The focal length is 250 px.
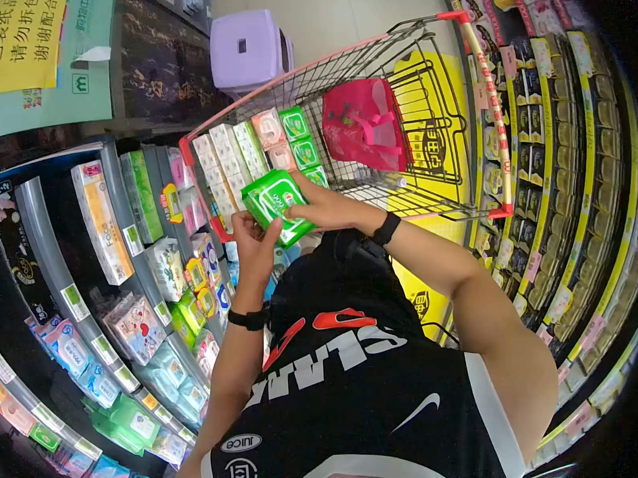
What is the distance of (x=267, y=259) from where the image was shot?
0.387 m

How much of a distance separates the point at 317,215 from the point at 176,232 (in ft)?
1.991

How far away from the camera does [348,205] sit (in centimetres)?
37.7

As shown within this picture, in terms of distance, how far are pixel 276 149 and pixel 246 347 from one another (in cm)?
65.2

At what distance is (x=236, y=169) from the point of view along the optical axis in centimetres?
66.0

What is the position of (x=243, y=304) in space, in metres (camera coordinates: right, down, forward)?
(-0.123, 0.111, 0.385)

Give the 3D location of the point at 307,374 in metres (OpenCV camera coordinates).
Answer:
(-0.009, 0.166, 0.268)

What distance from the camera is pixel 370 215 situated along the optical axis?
37.3cm

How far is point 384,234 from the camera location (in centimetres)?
37.2

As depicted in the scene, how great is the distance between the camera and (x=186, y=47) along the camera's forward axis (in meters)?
0.600

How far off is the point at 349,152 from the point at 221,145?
405 mm

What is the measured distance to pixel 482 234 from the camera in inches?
45.91

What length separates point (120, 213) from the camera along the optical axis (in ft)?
1.503

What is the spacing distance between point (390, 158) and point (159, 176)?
0.744m

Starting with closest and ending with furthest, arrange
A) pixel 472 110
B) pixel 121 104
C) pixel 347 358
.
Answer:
pixel 347 358 < pixel 121 104 < pixel 472 110

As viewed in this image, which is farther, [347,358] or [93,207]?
[93,207]

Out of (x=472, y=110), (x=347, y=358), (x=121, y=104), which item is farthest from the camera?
(x=472, y=110)

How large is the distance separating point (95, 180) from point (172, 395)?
67.6 cm

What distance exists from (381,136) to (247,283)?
585mm

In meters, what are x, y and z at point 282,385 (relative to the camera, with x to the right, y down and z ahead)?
(-0.039, 0.184, 0.265)

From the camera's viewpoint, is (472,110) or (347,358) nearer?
(347,358)

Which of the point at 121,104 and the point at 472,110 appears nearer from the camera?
the point at 121,104

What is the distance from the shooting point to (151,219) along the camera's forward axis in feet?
2.175
